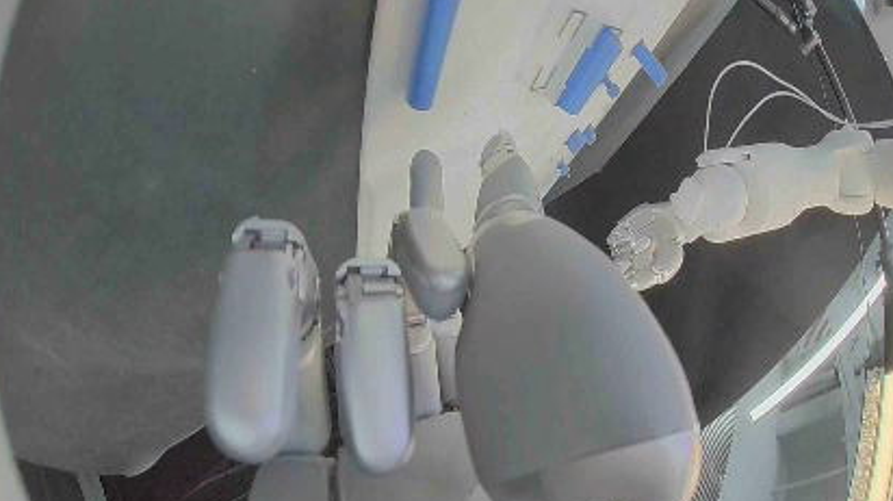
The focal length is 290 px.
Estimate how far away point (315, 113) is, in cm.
11.3
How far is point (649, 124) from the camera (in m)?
0.706
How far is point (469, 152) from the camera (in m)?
0.229
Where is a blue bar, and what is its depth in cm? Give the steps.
Position in the image: (594, 63)
Edge pixels: (564, 111), (614, 35)
Size in pixels = √((614 − 564)² + (111 − 35)²) = 91 px
Physical size ≈ 6.1 cm
Distance = focal length × physical size ÷ size in pixels = 290 × 6.1 ÷ 91 = 19.4 cm
